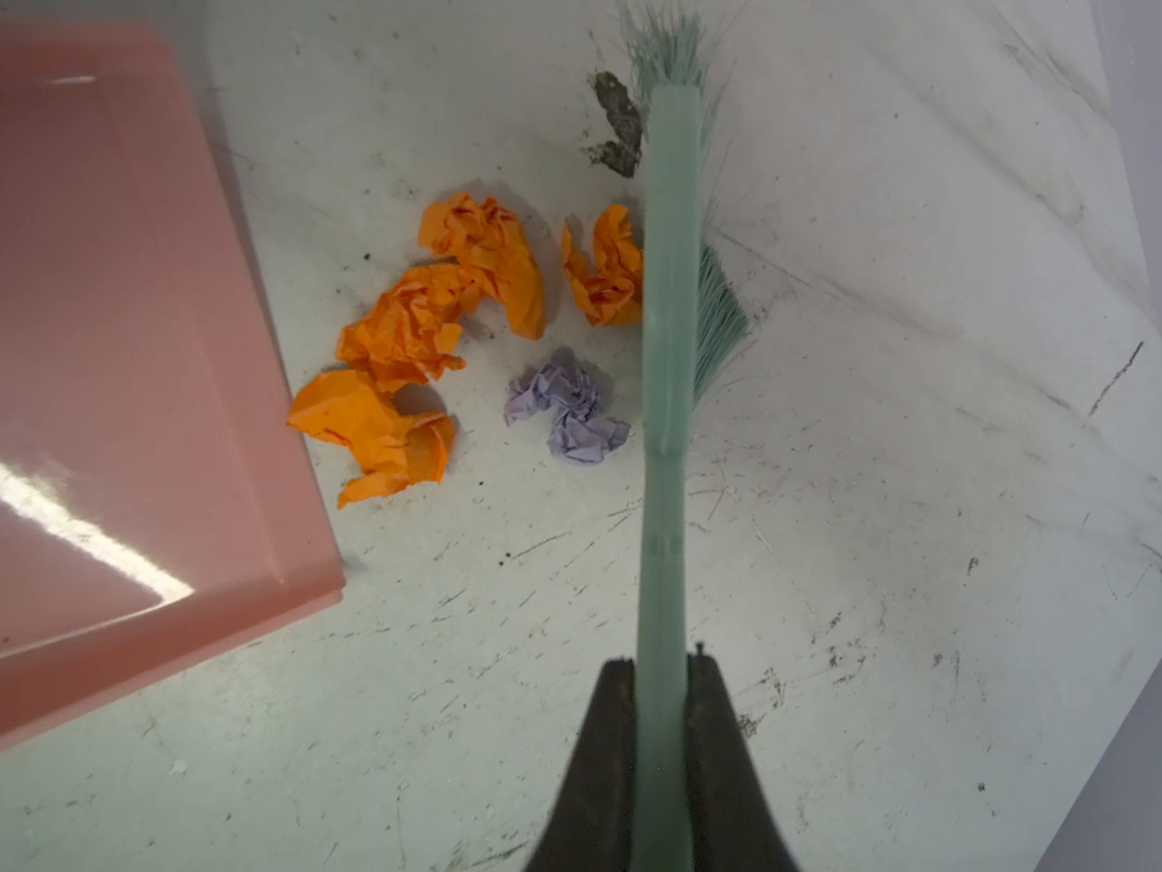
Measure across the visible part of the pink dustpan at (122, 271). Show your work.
Real size ≈ 16.4 cm
Edge pixels: (122, 25), (122, 694)
Size in pixels = 694 − 25 = 669 px
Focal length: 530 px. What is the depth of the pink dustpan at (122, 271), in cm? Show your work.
Distance from the camera = focal length × real size ÷ size in pixels = 530 × 16.4 ÷ 669 = 13.0 cm
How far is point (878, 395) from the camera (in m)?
0.261
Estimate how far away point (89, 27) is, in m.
0.127
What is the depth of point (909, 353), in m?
0.267
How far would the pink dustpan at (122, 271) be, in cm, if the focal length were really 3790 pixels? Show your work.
Distance from the camera = focal length × real size ÷ size in pixels = 3790 × 16.4 ÷ 669 = 92.9 cm
